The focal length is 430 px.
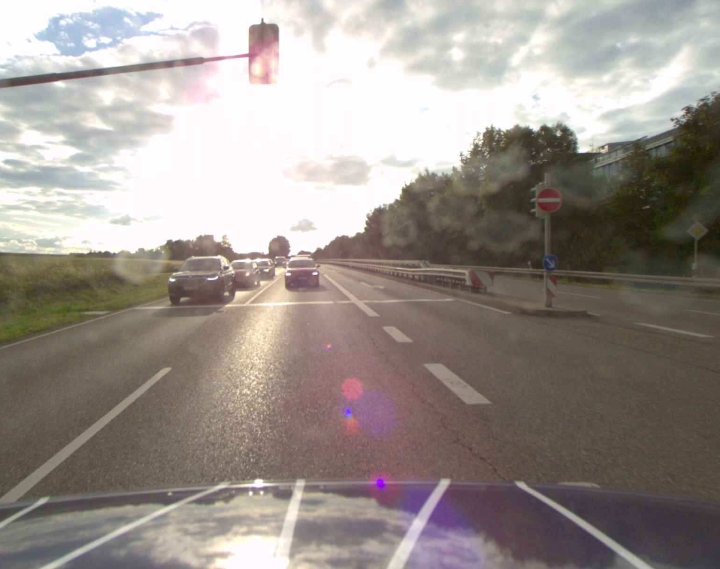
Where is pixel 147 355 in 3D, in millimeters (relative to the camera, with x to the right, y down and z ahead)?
(-3778, 1258, 7145)

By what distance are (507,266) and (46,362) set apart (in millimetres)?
38302

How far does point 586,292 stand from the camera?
2089 centimetres

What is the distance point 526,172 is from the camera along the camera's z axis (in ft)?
114

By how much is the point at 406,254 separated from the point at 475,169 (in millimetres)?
36383

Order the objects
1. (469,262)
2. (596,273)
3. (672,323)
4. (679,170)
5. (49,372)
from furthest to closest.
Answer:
(469,262) > (596,273) > (679,170) > (672,323) > (49,372)

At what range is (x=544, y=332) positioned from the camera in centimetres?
931

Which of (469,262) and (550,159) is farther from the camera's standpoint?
(469,262)

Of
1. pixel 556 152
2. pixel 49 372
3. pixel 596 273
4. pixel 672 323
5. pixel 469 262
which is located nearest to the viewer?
pixel 49 372

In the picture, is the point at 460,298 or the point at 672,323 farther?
the point at 460,298

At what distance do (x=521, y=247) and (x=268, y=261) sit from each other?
68.4 ft

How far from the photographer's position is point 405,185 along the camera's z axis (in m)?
64.9

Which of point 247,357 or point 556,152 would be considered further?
point 556,152

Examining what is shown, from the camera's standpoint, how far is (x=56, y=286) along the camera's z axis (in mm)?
16588

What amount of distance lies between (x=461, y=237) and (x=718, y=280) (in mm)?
29134

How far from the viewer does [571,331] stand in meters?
9.41

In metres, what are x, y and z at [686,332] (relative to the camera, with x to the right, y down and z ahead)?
(6.67, 0.97, 10.01)

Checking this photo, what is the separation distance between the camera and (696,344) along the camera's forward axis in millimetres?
8492

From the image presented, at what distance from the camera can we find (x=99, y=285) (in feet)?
65.1

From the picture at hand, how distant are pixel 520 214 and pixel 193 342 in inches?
1225

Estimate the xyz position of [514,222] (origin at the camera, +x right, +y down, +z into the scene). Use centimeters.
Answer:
(1189, -500, 3582)

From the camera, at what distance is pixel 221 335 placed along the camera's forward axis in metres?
9.00

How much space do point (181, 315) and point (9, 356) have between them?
504 centimetres
